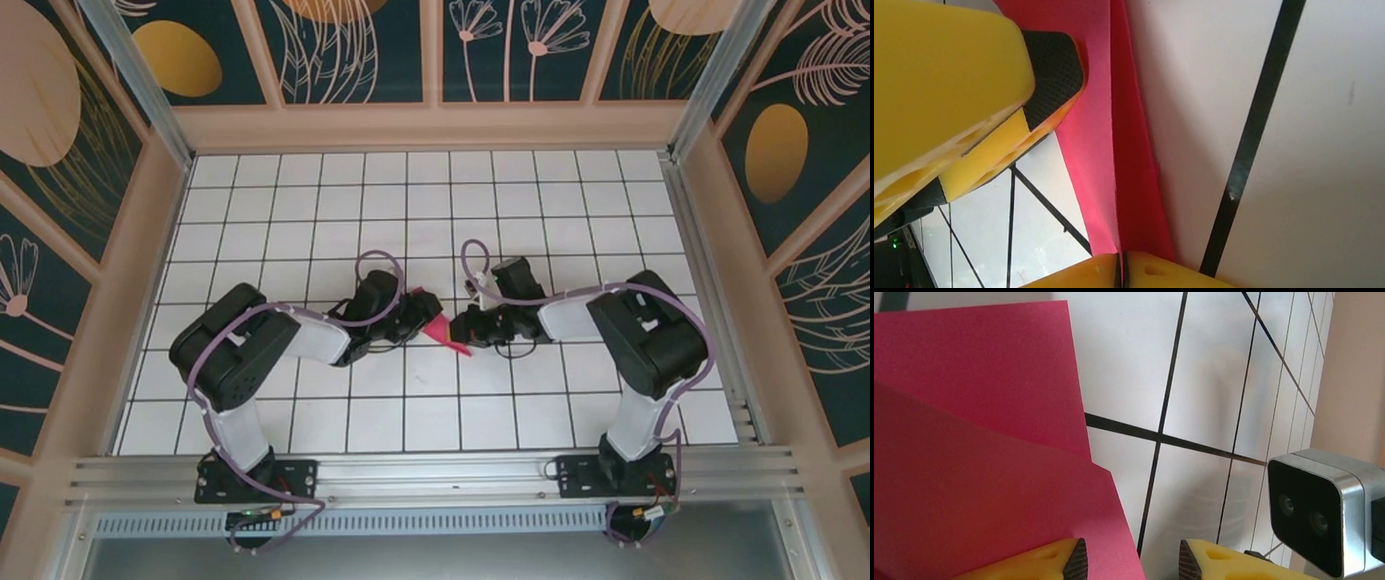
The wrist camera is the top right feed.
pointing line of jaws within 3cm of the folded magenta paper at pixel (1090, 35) no
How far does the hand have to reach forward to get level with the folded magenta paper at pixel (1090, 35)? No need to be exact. Looks like 3cm.
